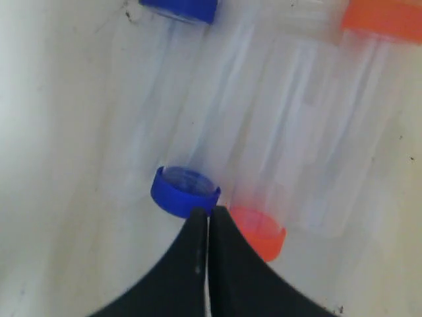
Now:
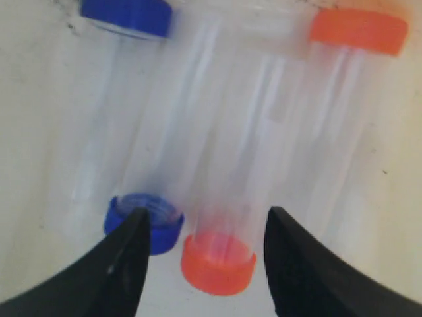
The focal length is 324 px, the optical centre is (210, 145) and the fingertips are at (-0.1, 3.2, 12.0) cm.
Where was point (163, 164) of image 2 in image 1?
[203, 142]
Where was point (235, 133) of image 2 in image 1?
[269, 115]
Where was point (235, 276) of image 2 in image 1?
[266, 245]
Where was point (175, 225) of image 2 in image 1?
[214, 196]
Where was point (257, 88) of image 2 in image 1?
[291, 73]
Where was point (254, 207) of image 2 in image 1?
[283, 188]
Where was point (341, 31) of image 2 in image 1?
[372, 18]
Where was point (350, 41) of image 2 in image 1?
[379, 29]
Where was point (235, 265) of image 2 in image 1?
[267, 238]
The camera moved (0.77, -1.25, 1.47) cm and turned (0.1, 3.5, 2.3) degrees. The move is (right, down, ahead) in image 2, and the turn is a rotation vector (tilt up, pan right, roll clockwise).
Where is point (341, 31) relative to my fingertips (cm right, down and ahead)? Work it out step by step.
Match in image 1: (372, 18)
Lens distortion: small
Without the rotation = (372, 18) rotated by (-0.1, -3.5, -2.3) degrees = (343, 16)
Parallax in y = 16 - 31 = -15 px
Pixels from centre = 16 - 145 = -129 px
Depth = (focal length * move down - pixels from centre * move ahead) / parallax = (324 * (-1.25) - (-129) * 1.47) / (-15) = (-405 - (-189.63)) / (-15) = -215.37 / (-15) = 14.4 cm
Right of the camera = (x - centre x) * depth / focal length = (341 - 210) * 14.4 / 324 = 5.8 cm
Down from the camera = (y - centre y) * depth / focal length = (31 - 145) * 14.4 / 324 = -5.1 cm
Offset = (right, down, depth) - fingertips = (5.8, -5.1, 14.4) - (-0.1, 3.2, 12.0) = (5.9, -8.3, 2.4) cm
Would closing now pinch that exact spot? no
